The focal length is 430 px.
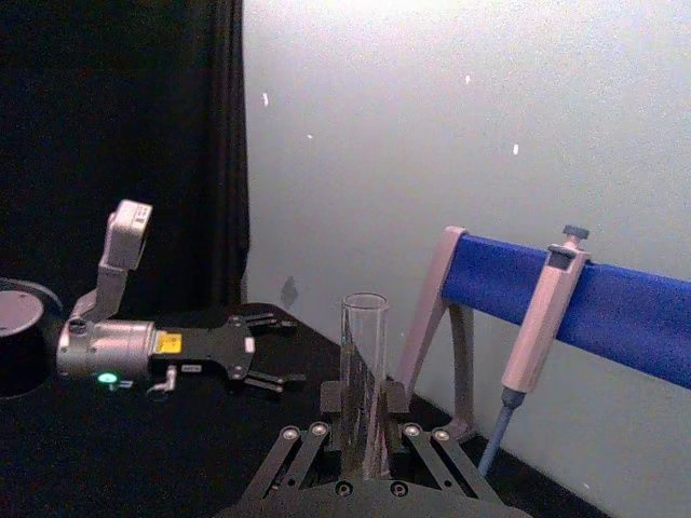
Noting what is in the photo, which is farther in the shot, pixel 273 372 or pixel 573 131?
pixel 273 372

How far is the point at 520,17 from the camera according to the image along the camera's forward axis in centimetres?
47.9

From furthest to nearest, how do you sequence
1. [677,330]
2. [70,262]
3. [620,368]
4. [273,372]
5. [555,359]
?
[70,262]
[273,372]
[555,359]
[620,368]
[677,330]

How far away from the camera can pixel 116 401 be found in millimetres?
550

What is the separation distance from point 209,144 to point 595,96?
83.7 centimetres

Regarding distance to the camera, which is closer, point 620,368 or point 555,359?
point 620,368

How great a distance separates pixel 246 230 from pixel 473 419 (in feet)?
2.343

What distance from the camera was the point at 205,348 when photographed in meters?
0.425

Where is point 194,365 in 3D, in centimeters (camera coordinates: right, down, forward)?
(-14.5, 10.4, 41.6)

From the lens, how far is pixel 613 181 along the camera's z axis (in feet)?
1.370

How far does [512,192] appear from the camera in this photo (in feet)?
1.657

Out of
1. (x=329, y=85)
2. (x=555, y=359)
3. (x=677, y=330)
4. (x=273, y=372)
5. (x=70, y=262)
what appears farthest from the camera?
(x=70, y=262)

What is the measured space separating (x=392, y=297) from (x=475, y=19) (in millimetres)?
401

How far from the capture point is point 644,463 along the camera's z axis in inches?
16.30

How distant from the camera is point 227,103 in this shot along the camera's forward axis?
1.000m

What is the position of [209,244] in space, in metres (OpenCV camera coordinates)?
(-0.328, -0.037, 1.048)

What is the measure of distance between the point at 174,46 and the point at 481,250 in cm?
86.5

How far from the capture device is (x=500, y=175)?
0.515 meters

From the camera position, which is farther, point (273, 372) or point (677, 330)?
point (273, 372)

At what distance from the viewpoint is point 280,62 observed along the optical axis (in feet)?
2.933

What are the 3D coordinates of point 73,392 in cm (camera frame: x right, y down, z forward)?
(-36.0, 17.8, 56.4)

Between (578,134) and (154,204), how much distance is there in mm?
862

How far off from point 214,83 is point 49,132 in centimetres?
36.2
